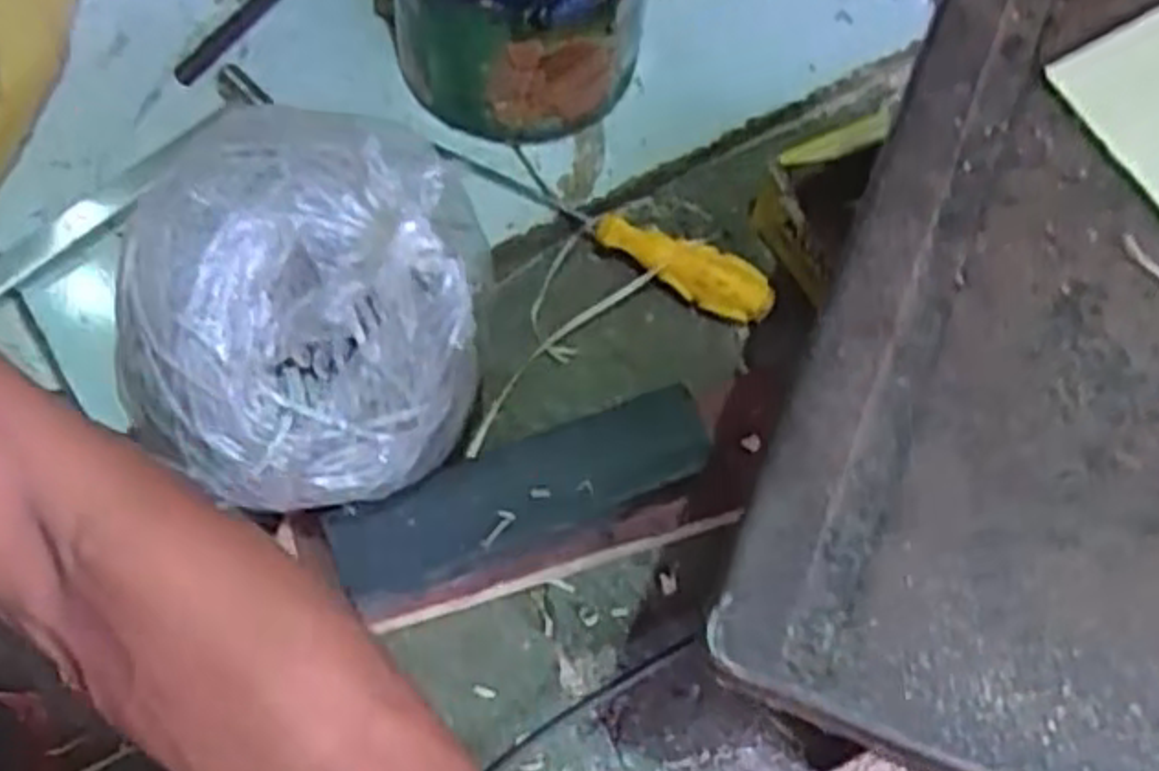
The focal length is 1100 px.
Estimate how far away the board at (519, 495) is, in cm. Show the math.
Edges: (336, 569), (709, 438)
Actual span ≈ 19.9 cm
Span in the image = √((709 − 336)² + (569 − 438)²) = 395 px
Distance from the camera = focal length × actual span / span in the image = 1100 × 19.9 / 395 = 55.4 cm
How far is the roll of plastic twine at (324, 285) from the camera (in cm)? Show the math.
Edges: (286, 105), (286, 515)
Actual span ≈ 18.3 cm
Span in the image = 515 − 105 = 410 px
Distance from the camera = focal length × actual span / span in the image = 1100 × 18.3 / 410 = 49.1 cm
